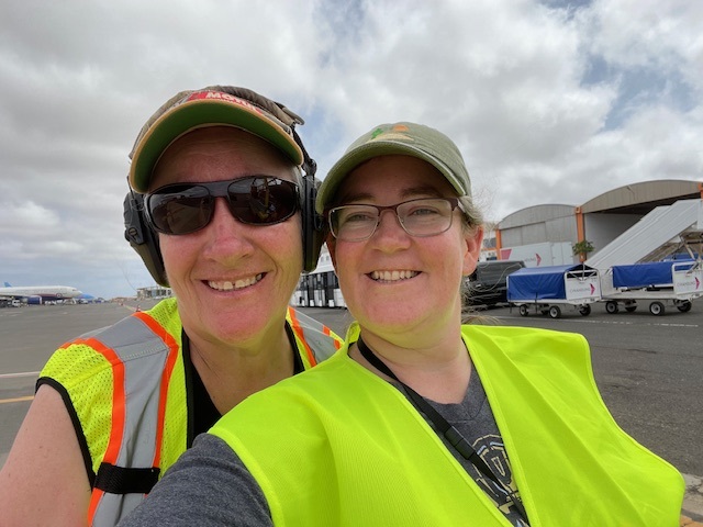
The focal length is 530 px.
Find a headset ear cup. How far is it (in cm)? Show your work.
Location: (311, 224)
Opposite edges: (310, 176), (312, 270)
Size in pixels = sqrt((312 - 310)**2 + (270 - 176)**2) = 94 px
Actual size ~ 10.0 cm
Distance from the camera = focal length * actual size / size in pixels = 530 * 10.0 / 94 = 56.4 cm
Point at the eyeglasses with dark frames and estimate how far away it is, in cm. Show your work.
Location: (236, 194)
Opposite edges: (145, 210), (299, 195)
Size in pixels = sqrt((299 - 145)**2 + (210 - 195)**2) = 155 px
Actual size ~ 14.2 cm
Distance from the camera = focal length * actual size / size in pixels = 530 * 14.2 / 155 = 48.6 cm
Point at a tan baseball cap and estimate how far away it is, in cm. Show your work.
Location: (212, 114)
Opposite edges: (137, 138), (296, 114)
Size in pixels = sqrt((296 - 137)**2 + (138 - 114)**2) = 161 px
Actual size ~ 14.2 cm
Distance from the camera = focal length * actual size / size in pixels = 530 * 14.2 / 161 = 46.7 cm
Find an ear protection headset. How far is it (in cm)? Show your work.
Location: (151, 237)
Opposite edges: (126, 239), (313, 202)
Size in pixels = sqrt((313 - 126)**2 + (239 - 202)**2) = 191 px
Actual size ~ 20.2 cm
Distance from the camera = focal length * actual size / size in pixels = 530 * 20.2 / 191 = 56.1 cm
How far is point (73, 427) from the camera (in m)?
0.41
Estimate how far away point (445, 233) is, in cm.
47.3
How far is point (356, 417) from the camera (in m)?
0.40
